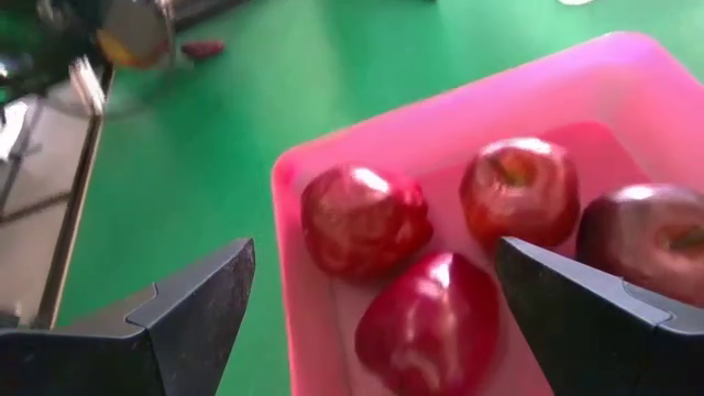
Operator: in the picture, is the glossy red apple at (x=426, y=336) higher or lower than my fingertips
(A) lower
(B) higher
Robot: A
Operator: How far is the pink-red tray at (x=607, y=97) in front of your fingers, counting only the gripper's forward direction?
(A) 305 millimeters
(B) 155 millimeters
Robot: B
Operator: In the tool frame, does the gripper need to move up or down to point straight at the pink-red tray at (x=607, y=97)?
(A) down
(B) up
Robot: B
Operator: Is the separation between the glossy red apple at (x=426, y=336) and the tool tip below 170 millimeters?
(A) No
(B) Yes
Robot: B
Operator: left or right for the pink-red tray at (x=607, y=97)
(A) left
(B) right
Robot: B
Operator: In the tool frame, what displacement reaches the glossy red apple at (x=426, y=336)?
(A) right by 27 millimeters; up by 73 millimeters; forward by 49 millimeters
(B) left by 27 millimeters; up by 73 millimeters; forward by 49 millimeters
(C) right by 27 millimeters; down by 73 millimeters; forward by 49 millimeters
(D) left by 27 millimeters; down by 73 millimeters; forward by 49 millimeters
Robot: C
